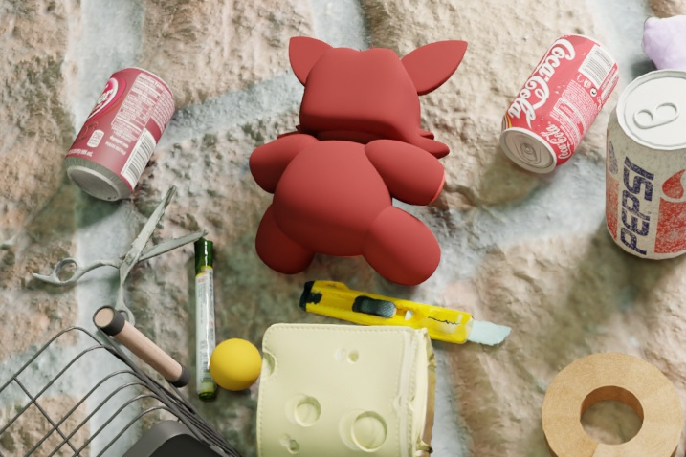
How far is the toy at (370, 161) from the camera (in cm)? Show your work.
Opposite edges: (388, 48), (388, 280)
Physical size parallel to the image plane ≈ 18.6 cm
Size in the image = 280 − 48 = 232 px
Focal length ≈ 880 px
Depth = focal length × physical size / size in the image = 880 × 18.6 / 232 = 70.6 cm
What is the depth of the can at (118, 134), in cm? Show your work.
Opposite edges: (150, 72), (88, 194)
Physical size parallel to the image plane ≈ 12.4 cm
Size in the image = √((150 − 88)² + (194 − 72)²) = 137 px
Depth = focal length × physical size / size in the image = 880 × 12.4 / 137 = 79.6 cm
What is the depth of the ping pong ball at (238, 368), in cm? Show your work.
Opposite edges: (208, 364), (262, 364)
Physical size parallel to the image plane ≈ 4.1 cm
Size in the image = 262 − 208 = 54 px
Depth = focal length × physical size / size in the image = 880 × 4.1 / 54 = 66.8 cm
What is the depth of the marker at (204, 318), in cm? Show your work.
Opposite edges: (203, 237), (206, 400)
Physical size parallel to the image plane ≈ 13.3 cm
Size in the image = √((206 − 203)² + (400 − 237)²) = 163 px
Depth = focal length × physical size / size in the image = 880 × 13.3 / 163 = 71.8 cm
